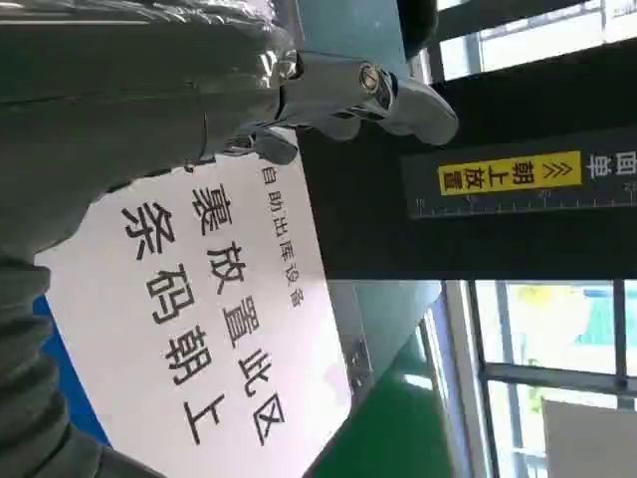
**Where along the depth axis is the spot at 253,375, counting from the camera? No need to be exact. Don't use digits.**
two hundred ninety-one millimetres

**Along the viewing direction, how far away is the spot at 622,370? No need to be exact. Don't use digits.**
two thousand six hundred forty-two millimetres

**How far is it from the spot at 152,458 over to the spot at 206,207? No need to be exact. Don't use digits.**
one hundred forty millimetres

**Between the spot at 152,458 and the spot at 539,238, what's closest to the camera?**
the spot at 152,458

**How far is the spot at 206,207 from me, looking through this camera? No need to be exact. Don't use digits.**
two hundred sixty-seven millimetres

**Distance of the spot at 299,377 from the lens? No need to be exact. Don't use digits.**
three hundred thirty-seven millimetres

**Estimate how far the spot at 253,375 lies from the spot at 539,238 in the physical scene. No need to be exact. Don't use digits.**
two hundred twelve millimetres

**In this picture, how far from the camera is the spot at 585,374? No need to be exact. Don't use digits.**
two thousand seven hundred eighty-seven millimetres

